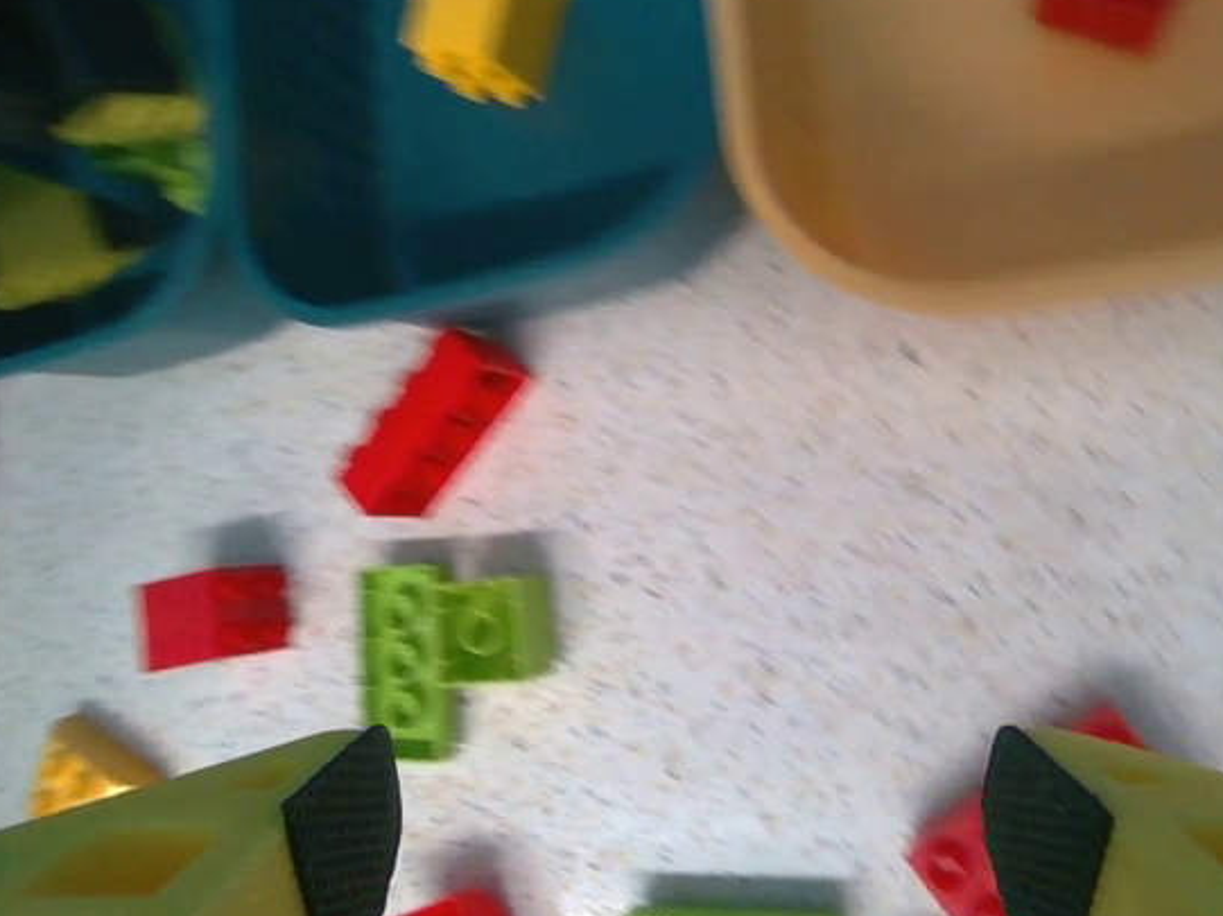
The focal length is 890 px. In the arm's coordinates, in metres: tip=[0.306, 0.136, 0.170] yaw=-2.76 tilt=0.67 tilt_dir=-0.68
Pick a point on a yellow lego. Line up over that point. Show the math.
Yellow lego: at (484, 12)
Where the gripper would land: (904, 633)
Offset right in the picture ≈ -0.114 m
Offset up in the picture ≈ 0.188 m
Picture right, in the arm's axes = (cos(yaw), sin(yaw)) = (cos(-2.76), sin(-2.76)) = (-0.928, -0.372)
Picture up, in the arm's axes = (-sin(yaw), cos(yaw)) = (0.372, -0.928)
Move = offset right * picture right + offset up * picture up = -0.114 * (-0.928, -0.372) + 0.188 * (0.372, -0.928) = (0.176, -0.132) m
Target = tip + move = (0.306, 0.136) + (0.176, -0.132) = (0.482, 0.004) m
Length of the move = sqrt(0.176^2 + (-0.132)^2) = 0.220 m
Lined up before the move (within 0.02 m)? 0.220 >= 0.02, so no
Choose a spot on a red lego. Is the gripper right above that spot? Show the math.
Red lego: at (471, 381)
Where the gripper would land: (904, 633)
Offset right in the picture ≈ -0.121 m
Offset up in the picture ≈ 0.074 m
Picture right, in the arm's axes = (cos(yaw), sin(yaw)) = (cos(-2.76), sin(-2.76)) = (-0.928, -0.372)
Picture up, in the arm's axes = (-sin(yaw), cos(yaw)) = (0.372, -0.928)
Move = offset right * picture right + offset up * picture up = -0.121 * (-0.928, -0.372) + 0.074 * (0.372, -0.928) = (0.140, -0.024) m
Target = tip + move = (0.306, 0.136) + (0.140, -0.024) = (0.446, 0.112) m
Length of the move = sqrt(0.140^2 + (-0.024)^2) = 0.142 m
Lined up (within 0.02 m)? 0.142 >= 0.02, so no
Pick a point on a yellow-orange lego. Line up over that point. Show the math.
Yellow-orange lego: at (89, 765)
Where the gripper would land: (904, 633)
Offset right in the picture ≈ -0.302 m
Offset up in the picture ≈ -0.058 m
Picture right, in the arm's axes = (cos(yaw), sin(yaw)) = (cos(-2.76), sin(-2.76)) = (-0.928, -0.372)
Picture up, in the arm's axes = (-sin(yaw), cos(yaw)) = (0.372, -0.928)
Move = offset right * picture right + offset up * picture up = -0.302 * (-0.928, -0.372) + (-0.058) * (0.372, -0.928) = (0.259, 0.166) m
Target = tip + move = (0.306, 0.136) + (0.259, 0.166) = (0.565, 0.302) m
Length of the move = sqrt(0.259^2 + 0.166^2) = 0.308 m
Lined up before the move (within 0.02 m)? 0.308 >= 0.02, so no
